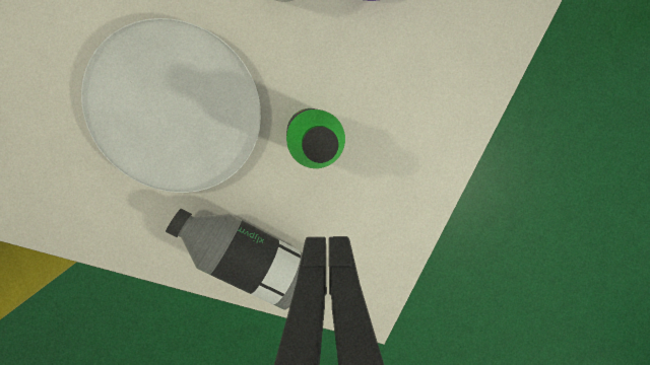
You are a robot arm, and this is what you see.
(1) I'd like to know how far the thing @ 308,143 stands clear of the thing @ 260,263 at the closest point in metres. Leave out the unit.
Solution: 0.100
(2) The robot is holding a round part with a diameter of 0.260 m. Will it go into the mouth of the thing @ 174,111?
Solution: No.
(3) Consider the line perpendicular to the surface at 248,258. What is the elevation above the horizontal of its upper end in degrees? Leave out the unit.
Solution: 63
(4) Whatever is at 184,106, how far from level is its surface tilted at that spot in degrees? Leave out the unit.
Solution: 0
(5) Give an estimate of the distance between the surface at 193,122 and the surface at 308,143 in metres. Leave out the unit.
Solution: 0.171
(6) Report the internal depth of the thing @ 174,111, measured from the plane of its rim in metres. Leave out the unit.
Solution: 0.012
